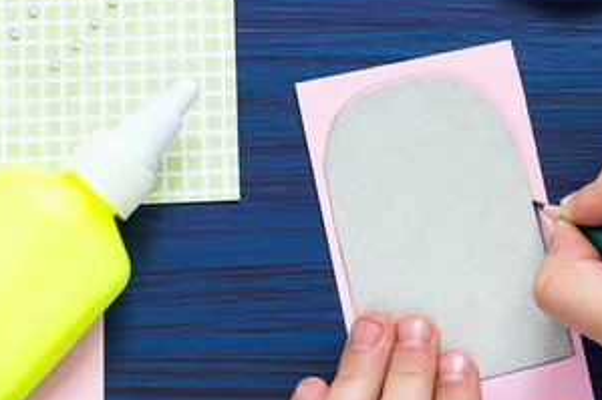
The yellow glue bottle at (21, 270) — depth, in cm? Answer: The yellow glue bottle at (21, 270) has a depth from the camera of 62.0 cm.
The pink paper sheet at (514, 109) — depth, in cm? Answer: The pink paper sheet at (514, 109) has a depth from the camera of 66.4 cm.
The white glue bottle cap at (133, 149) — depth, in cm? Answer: The white glue bottle cap at (133, 149) has a depth from the camera of 62.2 cm.
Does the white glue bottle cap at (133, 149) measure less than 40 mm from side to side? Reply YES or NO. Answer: YES
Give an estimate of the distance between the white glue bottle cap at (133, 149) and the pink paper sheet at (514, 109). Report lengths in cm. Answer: The real-world distance between the white glue bottle cap at (133, 149) and the pink paper sheet at (514, 109) is approximately 14.1 cm.
